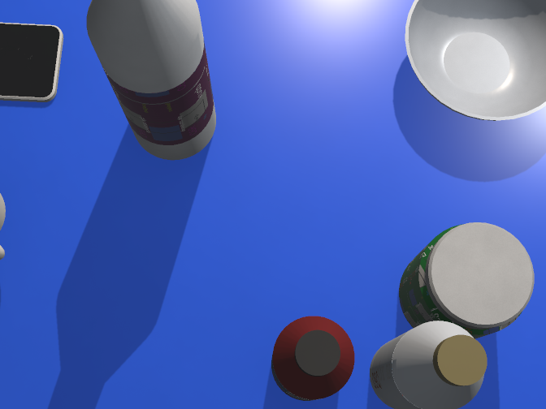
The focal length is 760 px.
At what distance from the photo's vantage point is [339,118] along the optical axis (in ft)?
2.293

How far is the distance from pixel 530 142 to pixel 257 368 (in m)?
0.321

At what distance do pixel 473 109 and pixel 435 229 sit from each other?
11.4 centimetres

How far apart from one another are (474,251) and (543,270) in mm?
145

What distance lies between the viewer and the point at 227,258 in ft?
2.178

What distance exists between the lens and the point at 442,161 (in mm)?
689

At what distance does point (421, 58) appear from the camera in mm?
695

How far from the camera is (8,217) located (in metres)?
0.671

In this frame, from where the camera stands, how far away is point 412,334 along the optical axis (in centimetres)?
51.1

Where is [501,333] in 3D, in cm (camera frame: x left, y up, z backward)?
(-19.6, -11.1, -65.0)

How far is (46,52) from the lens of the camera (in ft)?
2.307

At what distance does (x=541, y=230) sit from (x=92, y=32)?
41.8cm

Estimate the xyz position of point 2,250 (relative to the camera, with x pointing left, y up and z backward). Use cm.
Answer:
(21.6, -3.7, -61.4)

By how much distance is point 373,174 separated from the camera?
68.6 centimetres

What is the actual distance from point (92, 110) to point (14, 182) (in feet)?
0.308

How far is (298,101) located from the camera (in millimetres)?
703

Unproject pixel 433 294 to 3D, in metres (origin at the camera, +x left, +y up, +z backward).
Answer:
(-0.115, -0.064, -0.547)

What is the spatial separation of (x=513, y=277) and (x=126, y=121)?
0.363 metres
